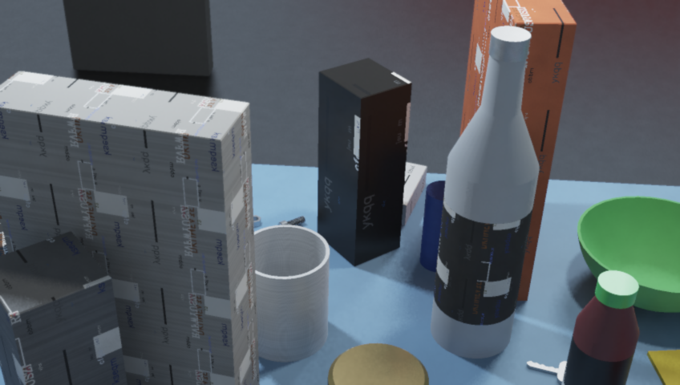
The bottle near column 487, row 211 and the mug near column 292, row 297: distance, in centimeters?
18.2 cm
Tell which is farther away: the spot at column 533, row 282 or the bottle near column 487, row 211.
the spot at column 533, row 282
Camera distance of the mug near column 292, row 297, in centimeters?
75.9 cm
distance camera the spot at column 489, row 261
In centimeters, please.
74.7 cm
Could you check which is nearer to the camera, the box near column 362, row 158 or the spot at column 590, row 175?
the box near column 362, row 158
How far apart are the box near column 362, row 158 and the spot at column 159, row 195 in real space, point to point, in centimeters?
28.1 cm
